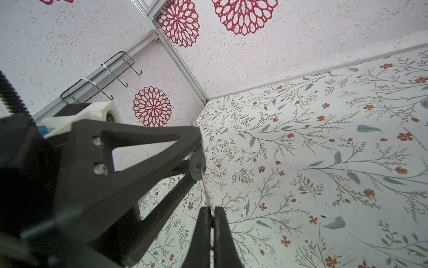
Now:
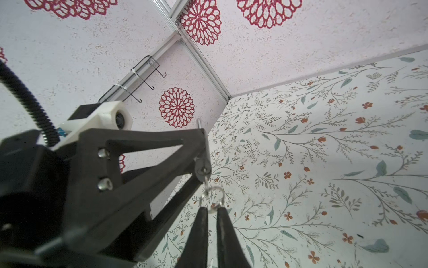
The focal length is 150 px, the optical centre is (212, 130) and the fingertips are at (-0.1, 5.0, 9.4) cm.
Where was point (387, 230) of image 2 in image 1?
[343, 208]
